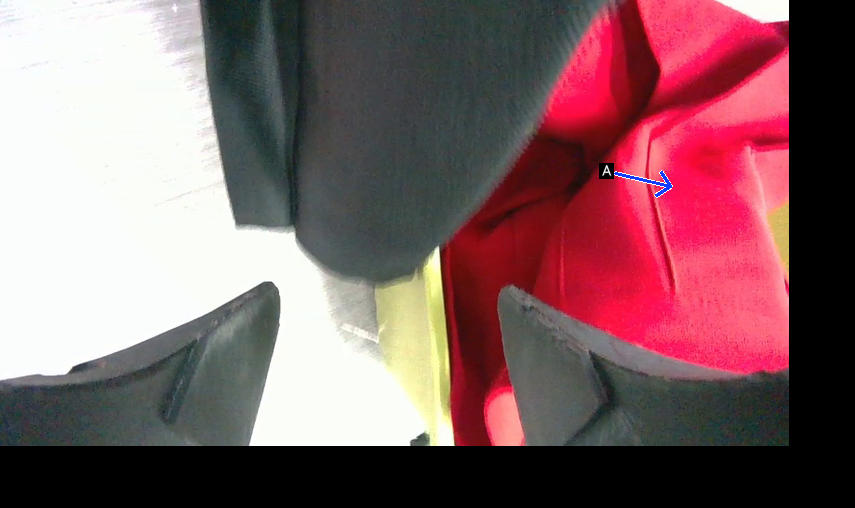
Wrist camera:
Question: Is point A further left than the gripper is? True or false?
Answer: false

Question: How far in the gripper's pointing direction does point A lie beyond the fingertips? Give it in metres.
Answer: Point A lies ahead of the gripper tips, along the gripper axis, by 0.045 m.

